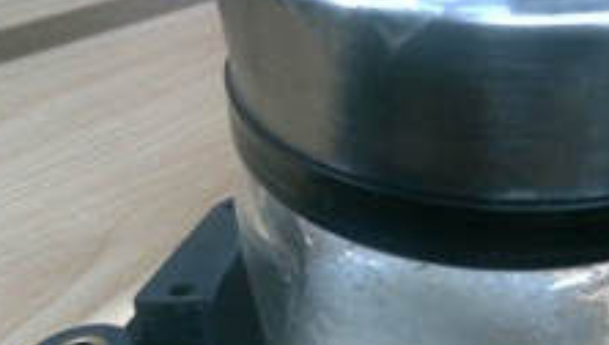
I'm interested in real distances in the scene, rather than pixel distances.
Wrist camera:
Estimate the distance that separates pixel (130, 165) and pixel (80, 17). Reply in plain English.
Close to 0.144 metres.

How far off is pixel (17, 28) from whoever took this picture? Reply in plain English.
Its depth is about 0.310 metres.

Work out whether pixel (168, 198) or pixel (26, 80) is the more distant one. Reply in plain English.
I think pixel (26, 80).

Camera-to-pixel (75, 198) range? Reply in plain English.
About 0.193 metres from the camera.

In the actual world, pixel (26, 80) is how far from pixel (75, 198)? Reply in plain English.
About 0.093 metres apart.

